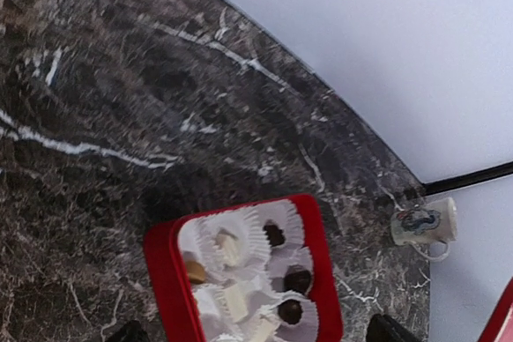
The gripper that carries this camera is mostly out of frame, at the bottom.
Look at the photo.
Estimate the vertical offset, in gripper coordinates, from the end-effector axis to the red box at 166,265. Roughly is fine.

down 6 centimeters

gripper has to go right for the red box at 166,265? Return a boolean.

false

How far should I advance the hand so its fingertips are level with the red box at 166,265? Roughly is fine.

11 centimeters

